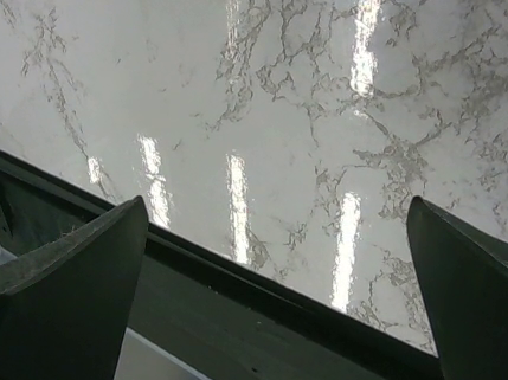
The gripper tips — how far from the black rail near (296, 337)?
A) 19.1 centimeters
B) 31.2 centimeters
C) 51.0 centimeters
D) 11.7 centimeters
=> A) 19.1 centimeters
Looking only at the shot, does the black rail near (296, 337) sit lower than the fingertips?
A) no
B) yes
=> B) yes
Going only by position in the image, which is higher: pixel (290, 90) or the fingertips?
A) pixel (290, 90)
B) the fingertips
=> A) pixel (290, 90)
